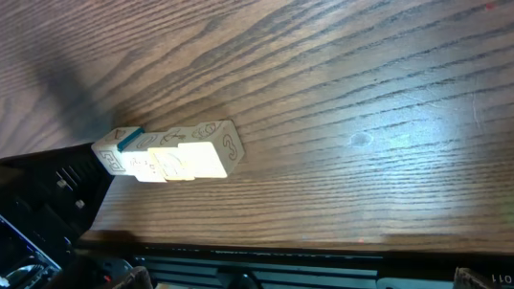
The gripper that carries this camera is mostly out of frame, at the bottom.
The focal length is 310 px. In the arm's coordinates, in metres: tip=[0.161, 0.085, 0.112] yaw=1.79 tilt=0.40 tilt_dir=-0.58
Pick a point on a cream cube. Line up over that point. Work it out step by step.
Cream cube: at (107, 147)
Going straight down, the gripper lands at: (360, 103)
Offset right in the picture ≈ -0.191 m
Offset up in the picture ≈ -0.056 m
Picture right, in the arm's axes = (cos(yaw), sin(yaw)) = (cos(1.79), sin(1.79)) = (-0.217, 0.976)
Picture up, in the arm's axes = (-sin(yaw), cos(yaw)) = (-0.976, -0.217)
Move = offset right · picture right + offset up · picture up = -0.191 · (-0.217, 0.976) + (-0.056) · (-0.976, -0.217) = (0.096, -0.174) m
New position = tip + move = (0.161, 0.085) + (0.096, -0.174) = (0.257, -0.089) m
Distance to move = √(0.096² + (-0.174)²) = 0.199 m
Lined up to begin with (within 0.02 m)? 0.199 ≥ 0.02, so no
